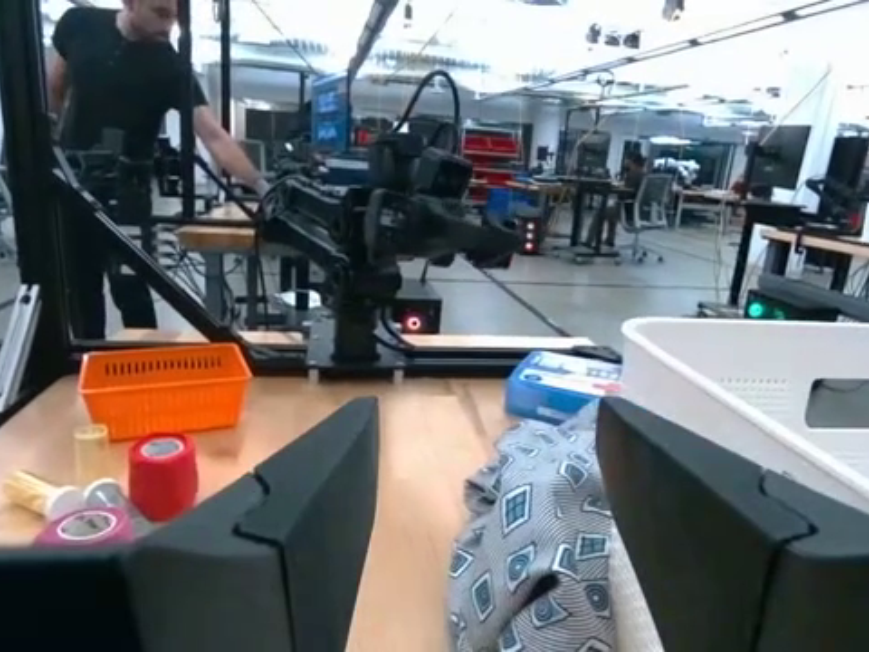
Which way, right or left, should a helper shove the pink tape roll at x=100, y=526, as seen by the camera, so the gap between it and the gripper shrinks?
right
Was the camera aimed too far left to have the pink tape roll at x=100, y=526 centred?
no
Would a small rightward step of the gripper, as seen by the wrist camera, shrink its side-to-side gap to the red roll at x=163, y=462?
no
